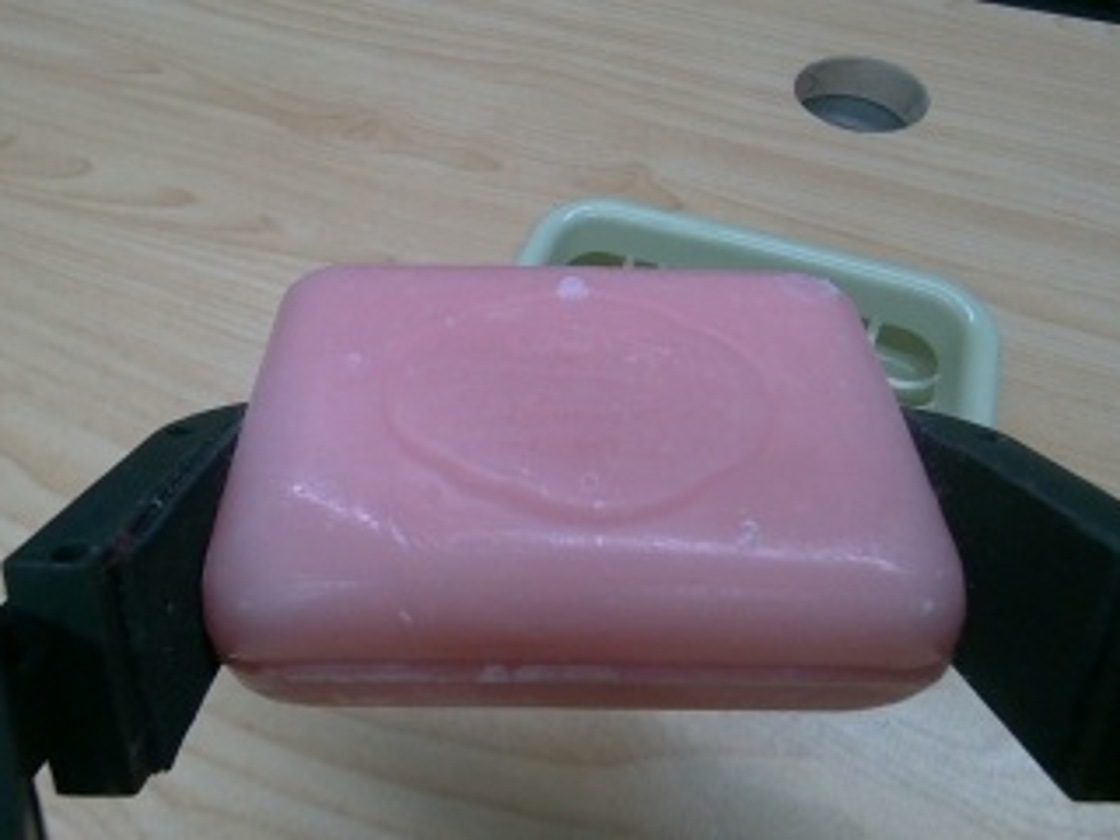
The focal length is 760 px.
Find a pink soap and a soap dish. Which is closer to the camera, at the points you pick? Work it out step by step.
Pink soap: at (582, 498), depth ≈ 7.4 cm
Soap dish: at (932, 330), depth ≈ 19.4 cm
Comparison: 7.4 < 19.4
Closer to the camera: pink soap
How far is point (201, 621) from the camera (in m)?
0.07
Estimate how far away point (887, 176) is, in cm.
26.6
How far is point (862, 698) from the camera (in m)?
0.07
